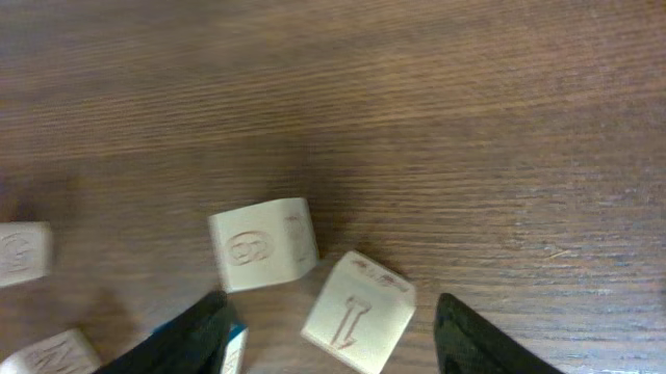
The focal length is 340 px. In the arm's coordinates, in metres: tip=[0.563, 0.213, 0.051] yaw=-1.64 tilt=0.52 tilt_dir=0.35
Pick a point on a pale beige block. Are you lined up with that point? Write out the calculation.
Pale beige block: pixel (361, 313)
Where the gripper would land: (346, 287)
Gap right in the image ≈ 0.006 m
Gap up in the image ≈ -0.009 m
Image right, in the arm's axes = (cos(yaw), sin(yaw)) = (cos(-1.64), sin(-1.64)) = (-0.069, -0.998)
Image up, in the arm's axes = (-sin(yaw), cos(yaw)) = (0.998, -0.069)
Move = gap right × image right + gap up × image up = 0.006 × (-0.069, -0.998) + (-0.009) × (0.998, -0.069) = (-0.009, -0.005) m
Goal = tip + move = (0.563, 0.213) + (-0.009, -0.005) = (0.554, 0.208) m
Distance to move = √((-0.009)² + (-0.005)²) = 0.010 m
Lined up (within 0.02 m)? 0.010 < 0.02, so yes
